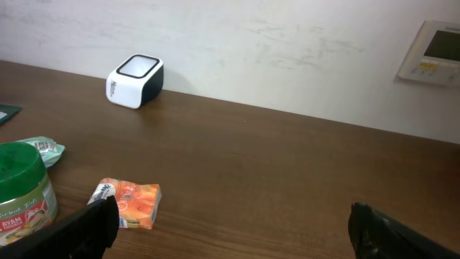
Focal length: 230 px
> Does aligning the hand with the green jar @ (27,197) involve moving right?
no
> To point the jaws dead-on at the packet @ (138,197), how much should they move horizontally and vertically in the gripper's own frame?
10.7 centimeters to the left, 11.8 centimeters down
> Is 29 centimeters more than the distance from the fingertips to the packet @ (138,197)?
yes
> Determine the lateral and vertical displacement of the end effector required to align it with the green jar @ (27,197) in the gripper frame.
18.7 centimeters to the left, 7.6 centimeters down
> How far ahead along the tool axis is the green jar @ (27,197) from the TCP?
9.6 centimeters
